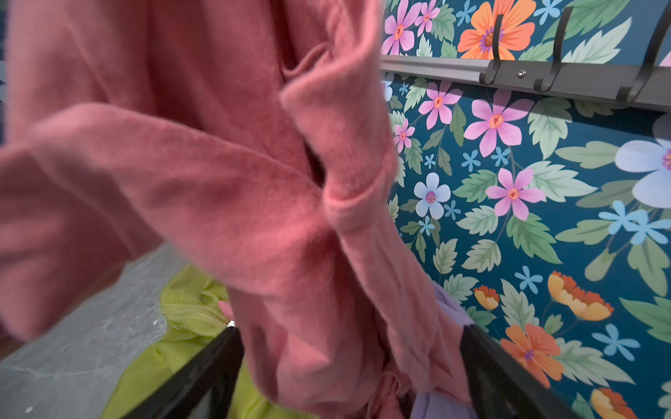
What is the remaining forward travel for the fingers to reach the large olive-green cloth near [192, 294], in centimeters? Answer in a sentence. The gripper's remaining advance to be level with the large olive-green cloth near [192, 294] is 16 cm.
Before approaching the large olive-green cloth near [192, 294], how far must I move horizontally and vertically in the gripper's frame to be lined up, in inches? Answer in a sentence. Aligning the claw with the large olive-green cloth near [192, 294] in gripper coordinates takes 8 in left and 6 in down.
